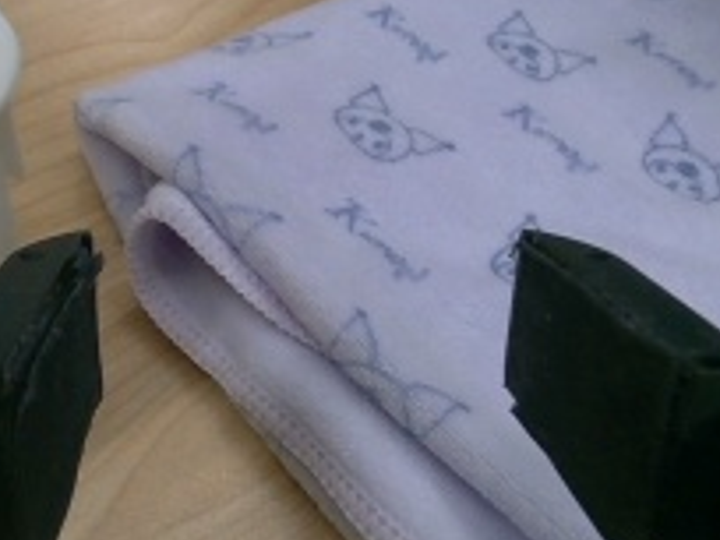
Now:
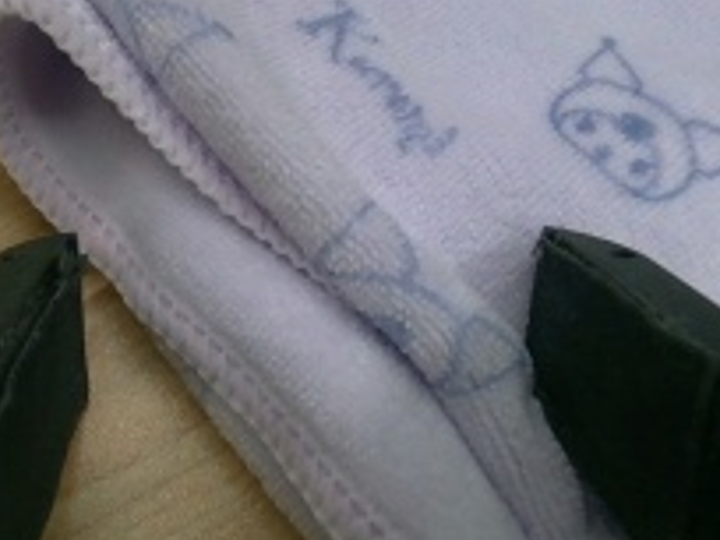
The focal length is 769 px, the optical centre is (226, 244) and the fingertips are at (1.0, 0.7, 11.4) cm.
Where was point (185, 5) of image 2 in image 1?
[253, 207]
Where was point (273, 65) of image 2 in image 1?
[313, 243]
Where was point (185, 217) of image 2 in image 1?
[261, 335]
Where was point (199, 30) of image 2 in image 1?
[261, 219]
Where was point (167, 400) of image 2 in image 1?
[253, 458]
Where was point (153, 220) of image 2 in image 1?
[243, 340]
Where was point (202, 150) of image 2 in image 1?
[267, 291]
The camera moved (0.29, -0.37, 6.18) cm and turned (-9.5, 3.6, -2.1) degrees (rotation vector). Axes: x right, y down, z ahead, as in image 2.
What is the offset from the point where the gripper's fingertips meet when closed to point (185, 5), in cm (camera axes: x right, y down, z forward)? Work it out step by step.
Same point in image 1: (253, 207)
Lens distortion: small
Without the rotation = (253, 207) rotated by (9.5, -3.6, 2.1) degrees = (208, 77)
Shift in y = 77 - 5 = 72 px
Pixels from centre = 77 - 244 = -167 px
Depth = (focal length * move down - pixels from centre * move ahead) / shift = (769 * (-0.37) - (-167) * 6.18) / 72 = (-284.53 - (-1032.06)) / 72 = 747.53 / 72 = 10.4 cm
Right of the camera = (x - centre x) * depth / focal length = (185 - 226) * 10.4 / 769 = -0.6 cm
Down from the camera = (y - centre y) * depth / focal length = (5 - 244) * 10.4 / 769 = -3.2 cm
From the fingertips = (right, down, depth) - fingertips = (-0.6, -3.2, 10.4) - (1.0, 0.7, 11.4) = (-1.6, -3.9, -1.0) cm
Between the fingers? no
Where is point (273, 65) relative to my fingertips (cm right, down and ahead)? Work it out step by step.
Same point in image 1: (313, 243)
Lens distortion: small
Without the rotation = (313, 243) rotated by (9.5, -3.6, 2.1) degrees = (267, 117)
Shift in y = 117 - 65 = 52 px
Pixels from centre = 117 - 244 = -127 px
Depth = (focal length * move down - pixels from centre * move ahead) / shift = (769 * (-0.37) - (-127) * 6.18) / 52 = (-284.53 - (-784.86)) / 52 = 500.33 / 52 = 9.6 cm
Right of the camera = (x - centre x) * depth / focal length = (273 - 226) * 9.6 / 769 = 0.6 cm
Down from the camera = (y - centre y) * depth / focal length = (65 - 244) * 9.6 / 769 = -2.2 cm
From the fingertips = (right, down, depth) - fingertips = (0.6, -2.2, 9.6) - (1.0, 0.7, 11.4) = (-0.4, -2.9, -1.8) cm
Between the fingers? no
